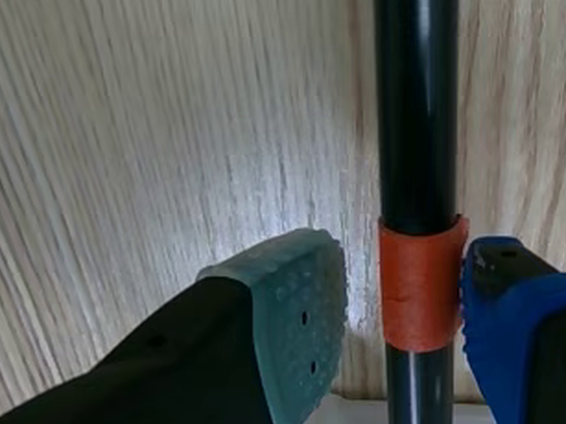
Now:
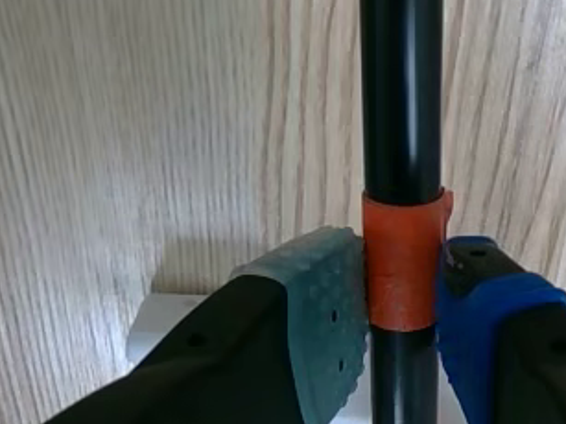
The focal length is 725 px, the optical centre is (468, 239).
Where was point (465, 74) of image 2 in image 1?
out of view
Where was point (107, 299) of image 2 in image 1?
hidden
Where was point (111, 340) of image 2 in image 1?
out of view
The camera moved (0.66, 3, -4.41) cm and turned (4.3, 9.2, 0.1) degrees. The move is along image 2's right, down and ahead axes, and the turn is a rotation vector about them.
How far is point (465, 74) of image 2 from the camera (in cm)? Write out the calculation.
Match in image 1: out of view, so can't triangulate
Estimated depth ≈ 17.3 cm
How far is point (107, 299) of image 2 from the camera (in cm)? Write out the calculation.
Match in image 1: hidden, so can't triangulate
Estimated depth ≈ 19.2 cm
